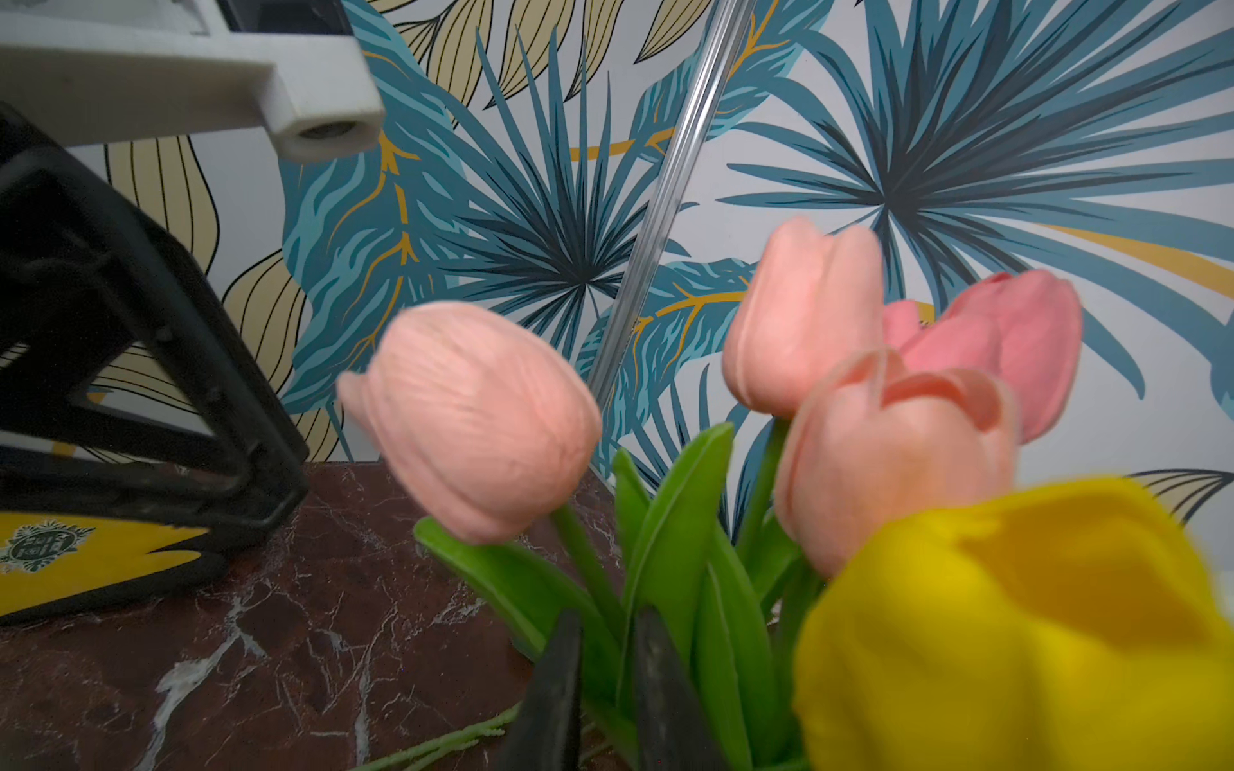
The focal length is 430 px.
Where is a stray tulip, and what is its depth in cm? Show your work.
Position in the image: (434, 410)
Opposite edges: (390, 324), (561, 504)
Apparent size = sqrt((561 - 390)**2 + (504 - 324)**2) = 248 px
Actual size ~ 4.8 cm
Distance from the camera = focal length * actual size / apparent size = 430 * 4.8 / 248 = 8.3 cm
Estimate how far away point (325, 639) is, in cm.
32.1
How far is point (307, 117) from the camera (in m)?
0.121
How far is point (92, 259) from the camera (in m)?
0.083
